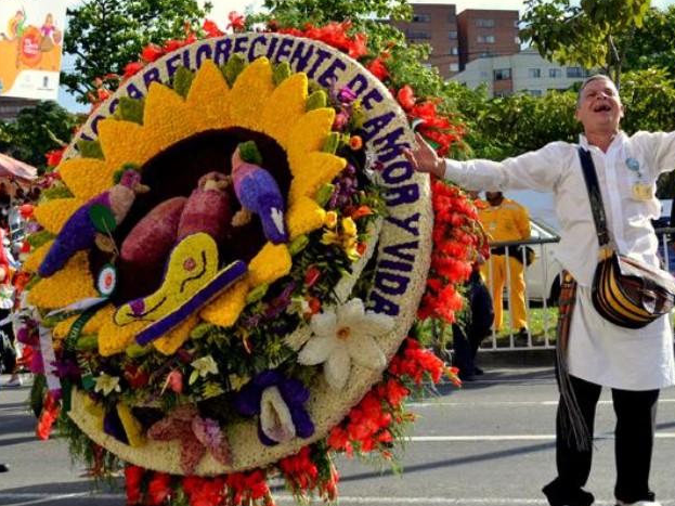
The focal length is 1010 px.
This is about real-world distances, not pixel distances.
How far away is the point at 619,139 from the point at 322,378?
5.82ft

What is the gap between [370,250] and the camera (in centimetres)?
450

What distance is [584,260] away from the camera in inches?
181

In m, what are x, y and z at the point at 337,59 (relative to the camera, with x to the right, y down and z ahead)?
(0.00, -0.94, 4.93)

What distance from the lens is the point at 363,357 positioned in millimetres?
4361

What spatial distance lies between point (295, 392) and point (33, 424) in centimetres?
519

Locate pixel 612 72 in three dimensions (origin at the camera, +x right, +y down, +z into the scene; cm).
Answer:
(351, -231, 1294)

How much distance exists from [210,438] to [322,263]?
0.93 m

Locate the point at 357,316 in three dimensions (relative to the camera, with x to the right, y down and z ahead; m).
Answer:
(0.08, 0.27, 4.35)

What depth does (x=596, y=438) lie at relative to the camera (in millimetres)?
6561

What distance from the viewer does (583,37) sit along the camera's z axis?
40.1 ft

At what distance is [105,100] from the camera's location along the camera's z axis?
5.58m

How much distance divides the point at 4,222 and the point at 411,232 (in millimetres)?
12748

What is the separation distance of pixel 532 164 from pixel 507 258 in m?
6.74

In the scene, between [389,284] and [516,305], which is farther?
[516,305]

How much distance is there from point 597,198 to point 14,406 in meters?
7.26

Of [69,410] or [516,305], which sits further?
[516,305]

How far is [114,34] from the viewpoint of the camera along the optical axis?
123 feet

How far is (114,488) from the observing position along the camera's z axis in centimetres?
517

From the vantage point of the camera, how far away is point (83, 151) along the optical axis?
5.38 metres

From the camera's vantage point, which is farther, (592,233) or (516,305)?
(516,305)
